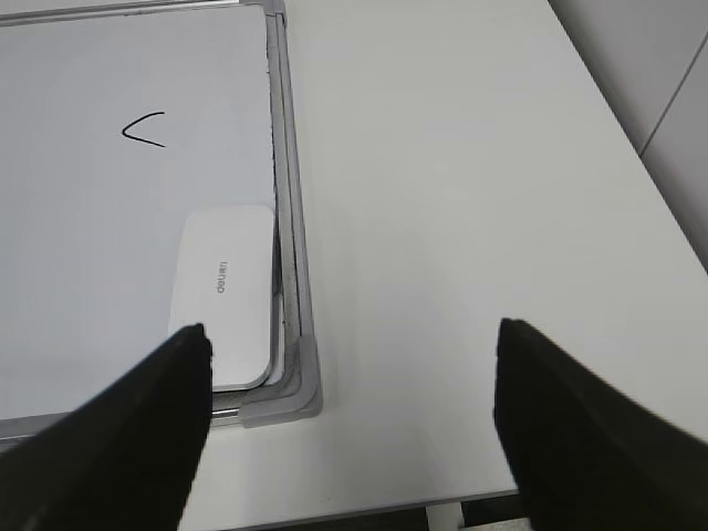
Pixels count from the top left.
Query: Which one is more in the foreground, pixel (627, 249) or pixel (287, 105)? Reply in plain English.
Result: In the comparison between pixel (627, 249) and pixel (287, 105), the closer to the camera is pixel (627, 249).
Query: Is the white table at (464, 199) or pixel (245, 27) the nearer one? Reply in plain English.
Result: In the comparison between the white table at (464, 199) and pixel (245, 27), the closer to the camera is the white table at (464, 199).
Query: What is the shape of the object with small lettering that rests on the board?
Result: It is a rectangle with rounded corners.
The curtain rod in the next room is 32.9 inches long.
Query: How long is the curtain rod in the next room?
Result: 32.9 inches.
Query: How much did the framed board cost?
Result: Can't tell from the photo.
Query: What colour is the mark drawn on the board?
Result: The mark drawn on the board is black.
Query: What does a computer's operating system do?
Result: It manages the computer's hardware and lets other programs run.
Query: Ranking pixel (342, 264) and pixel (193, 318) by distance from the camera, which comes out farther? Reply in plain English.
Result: Of pixel (342, 264) and pixel (193, 318), the one sitting further away is pixel (342, 264).
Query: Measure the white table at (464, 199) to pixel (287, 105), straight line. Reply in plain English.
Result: The real-world distance between the white table at (464, 199) and pixel (287, 105) is approximately 19.0 cm.
